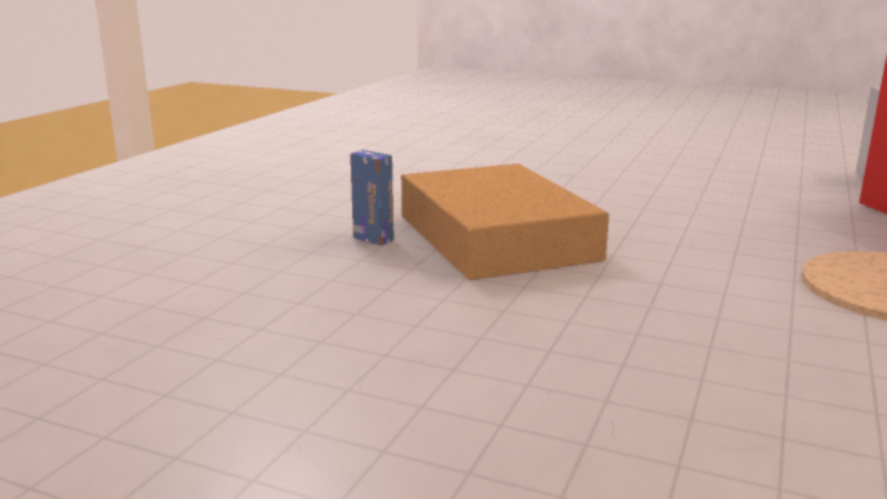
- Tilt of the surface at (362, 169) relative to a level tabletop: 90 degrees
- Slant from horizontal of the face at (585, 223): 89 degrees
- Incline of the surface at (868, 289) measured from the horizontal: 0 degrees
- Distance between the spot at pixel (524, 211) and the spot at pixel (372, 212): 9.1 cm
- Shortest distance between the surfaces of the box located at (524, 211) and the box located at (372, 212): 1.8 cm
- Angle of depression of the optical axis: 20 degrees
